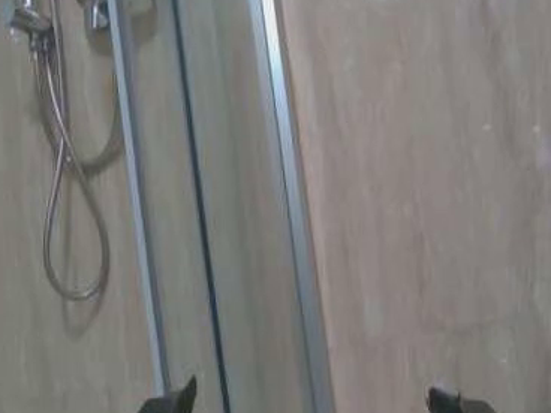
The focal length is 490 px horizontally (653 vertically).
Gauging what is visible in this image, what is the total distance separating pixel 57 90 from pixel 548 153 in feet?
3.035

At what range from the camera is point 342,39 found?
91.4cm

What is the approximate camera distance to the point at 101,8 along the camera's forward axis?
948 millimetres

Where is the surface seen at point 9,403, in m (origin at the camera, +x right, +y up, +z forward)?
(-0.576, -0.322, 1.063)

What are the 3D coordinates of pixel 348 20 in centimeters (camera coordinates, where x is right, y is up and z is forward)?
(13.5, 25.7, 91.3)

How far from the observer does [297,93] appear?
0.931 meters

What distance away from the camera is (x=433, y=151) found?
843 millimetres

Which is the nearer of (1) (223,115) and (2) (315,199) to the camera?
(1) (223,115)

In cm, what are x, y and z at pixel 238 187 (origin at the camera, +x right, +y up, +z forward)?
(-5.0, 1.9, 68.4)

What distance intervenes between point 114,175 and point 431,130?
24.02 inches

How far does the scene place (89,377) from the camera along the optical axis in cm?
100.7

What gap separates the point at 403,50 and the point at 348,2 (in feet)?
0.414

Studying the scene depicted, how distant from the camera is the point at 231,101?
2.370 feet

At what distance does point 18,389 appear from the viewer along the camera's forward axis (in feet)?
3.470

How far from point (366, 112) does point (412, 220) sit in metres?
0.169

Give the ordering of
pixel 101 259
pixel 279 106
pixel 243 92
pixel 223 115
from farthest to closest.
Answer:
pixel 101 259 → pixel 279 106 → pixel 243 92 → pixel 223 115

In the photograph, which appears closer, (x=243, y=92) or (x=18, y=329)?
(x=243, y=92)

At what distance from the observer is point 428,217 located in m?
0.833

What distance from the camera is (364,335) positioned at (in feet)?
2.766

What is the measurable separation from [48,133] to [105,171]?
0.148 metres

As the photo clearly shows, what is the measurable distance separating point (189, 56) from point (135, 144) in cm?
11.1

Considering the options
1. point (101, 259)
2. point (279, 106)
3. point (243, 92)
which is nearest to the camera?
point (243, 92)

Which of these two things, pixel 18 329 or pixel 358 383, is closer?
pixel 358 383
